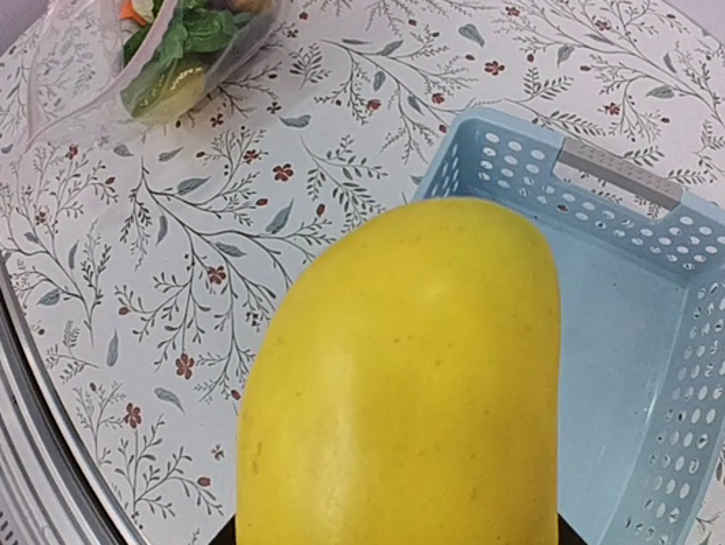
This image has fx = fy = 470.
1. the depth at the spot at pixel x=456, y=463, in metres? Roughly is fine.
0.06 metres.
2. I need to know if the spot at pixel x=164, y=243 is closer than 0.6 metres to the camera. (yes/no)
Yes.
